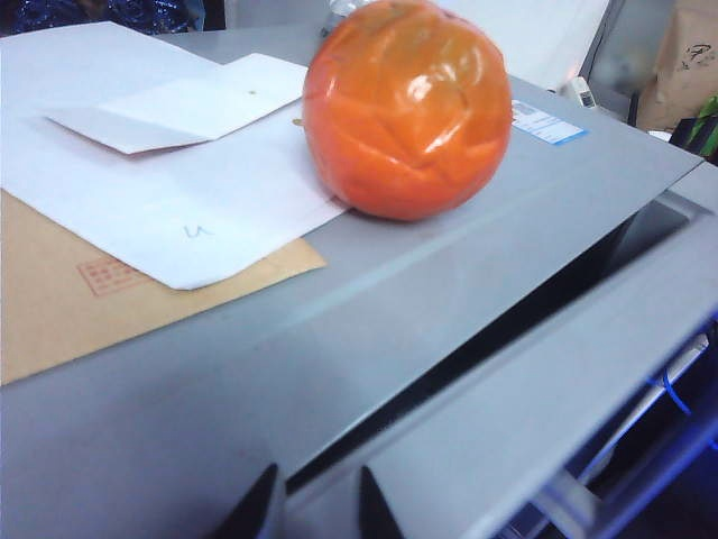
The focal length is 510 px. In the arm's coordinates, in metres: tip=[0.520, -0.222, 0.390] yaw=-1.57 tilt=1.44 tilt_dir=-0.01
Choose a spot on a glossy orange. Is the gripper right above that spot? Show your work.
Glossy orange: at (406, 107)
Spot straight below the gripper: (313, 520)
Error right in the image ≈ 0.015 m
Error up in the image ≈ 0.100 m
Image right, in the arm's axes = (cos(yaw), sin(yaw)) = (cos(-1.57), sin(-1.57)) = (0.001, -1.000)
Image up, in the arm's axes = (-sin(yaw), cos(yaw)) = (1.000, 0.001)
Move = error right * image right + error up * image up = 0.015 * (0.001, -1.000) + 0.100 * (1.000, 0.001) = (0.100, -0.015) m
New position = tip + move = (0.520, -0.222) + (0.100, -0.015) = (0.620, -0.237) m
Length of the move = sqrt(0.100^2 + (-0.015)^2) = 0.101 m
Lined up (within 0.02 m)? 0.101 >= 0.02, so no
